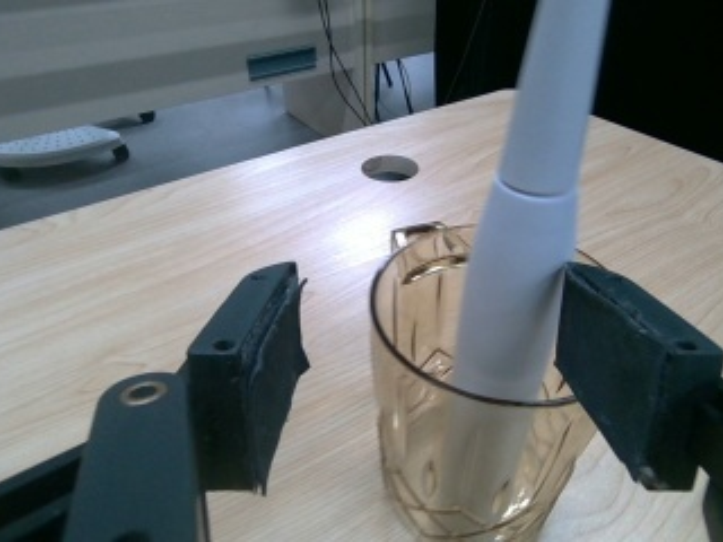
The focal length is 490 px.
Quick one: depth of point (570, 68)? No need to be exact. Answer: I'd say 10 centimetres.
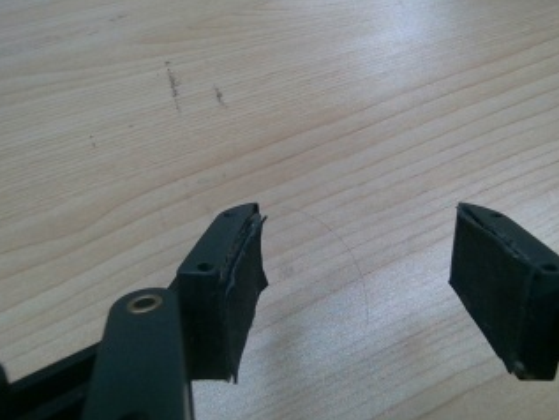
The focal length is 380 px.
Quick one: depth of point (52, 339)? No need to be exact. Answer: I'd say 14 centimetres.
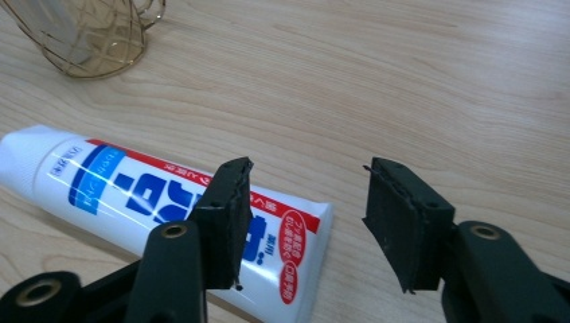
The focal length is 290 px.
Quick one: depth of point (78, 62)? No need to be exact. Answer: I'd say 20 centimetres.
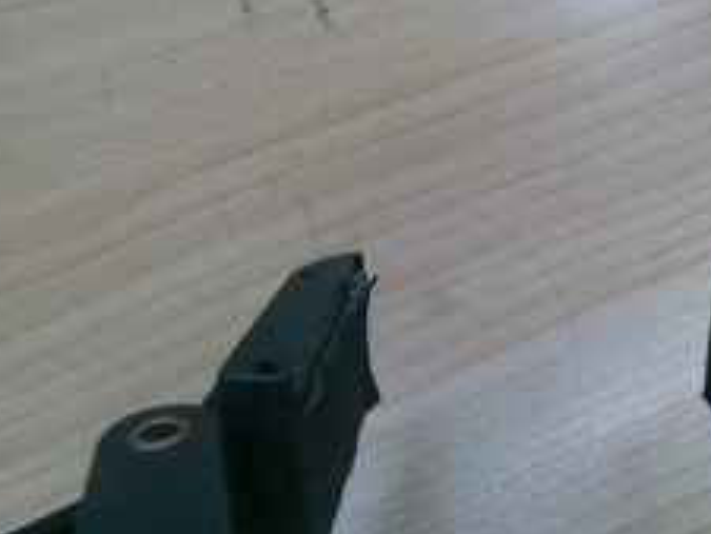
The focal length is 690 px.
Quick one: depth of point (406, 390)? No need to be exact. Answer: I'd say 14 centimetres.
